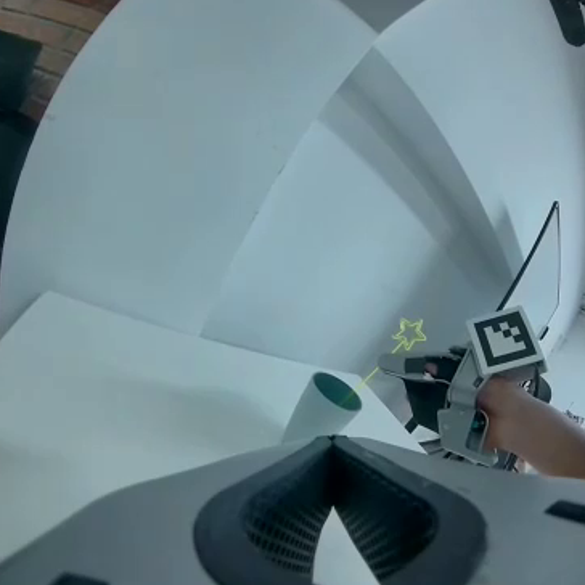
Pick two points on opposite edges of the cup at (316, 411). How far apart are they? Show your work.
Real size ~ 6.9 cm
Opposite edges: (298, 402), (345, 425)
Size in the image = sqrt((345 - 298)**2 + (425 - 402)**2) = 52 px
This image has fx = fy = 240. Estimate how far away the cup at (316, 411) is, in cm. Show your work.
Depth = focal length * real size / size in the image = 240 * 6.9 / 52 = 31.8 cm
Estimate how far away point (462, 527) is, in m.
0.042
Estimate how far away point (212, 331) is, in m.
0.664
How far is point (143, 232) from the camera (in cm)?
32.9
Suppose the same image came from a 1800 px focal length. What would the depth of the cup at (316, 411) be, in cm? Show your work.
Depth = focal length * real size / size in the image = 1800 * 6.9 / 52 = 238.8 cm
